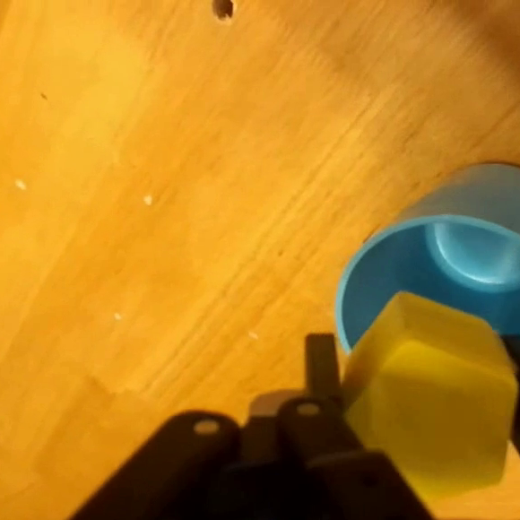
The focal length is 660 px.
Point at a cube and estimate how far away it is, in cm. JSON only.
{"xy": [436, 409], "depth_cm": 14.1}
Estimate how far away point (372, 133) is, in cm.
27.5
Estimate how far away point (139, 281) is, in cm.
37.3
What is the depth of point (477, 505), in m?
0.36
